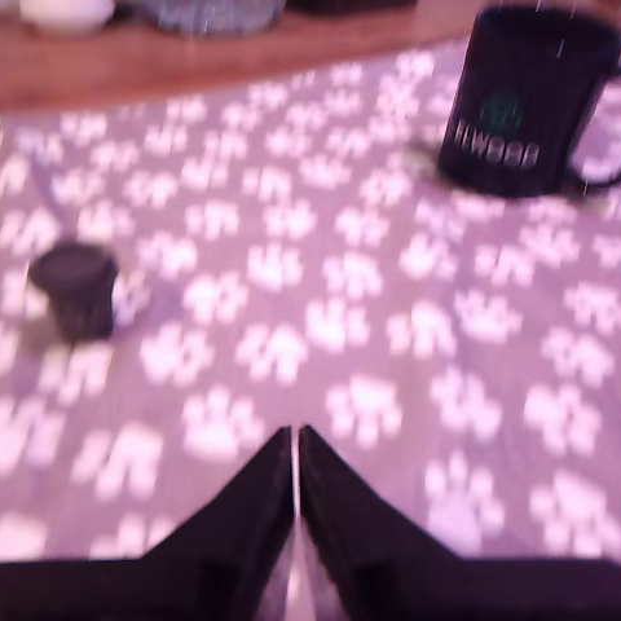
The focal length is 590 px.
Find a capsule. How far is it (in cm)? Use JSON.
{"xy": [78, 289], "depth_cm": 23.2}
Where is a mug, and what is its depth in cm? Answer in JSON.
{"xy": [536, 98], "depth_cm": 32.3}
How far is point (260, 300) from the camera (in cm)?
28.9
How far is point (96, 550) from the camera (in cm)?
19.8
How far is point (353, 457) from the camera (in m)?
0.228
